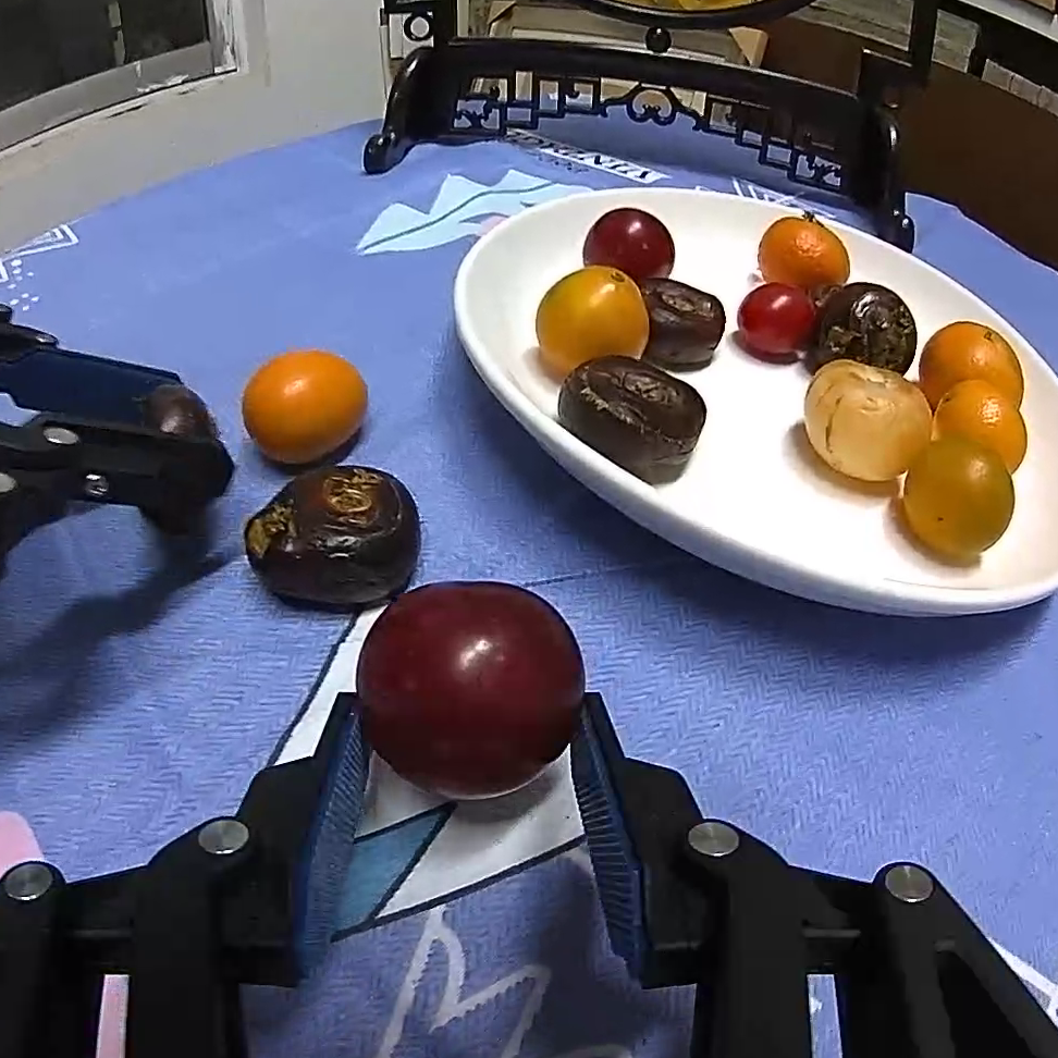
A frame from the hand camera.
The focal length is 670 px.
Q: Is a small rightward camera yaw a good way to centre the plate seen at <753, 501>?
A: yes
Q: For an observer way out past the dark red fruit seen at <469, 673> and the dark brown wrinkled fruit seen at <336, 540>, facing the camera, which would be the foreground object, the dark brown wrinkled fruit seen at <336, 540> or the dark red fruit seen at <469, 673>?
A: the dark brown wrinkled fruit
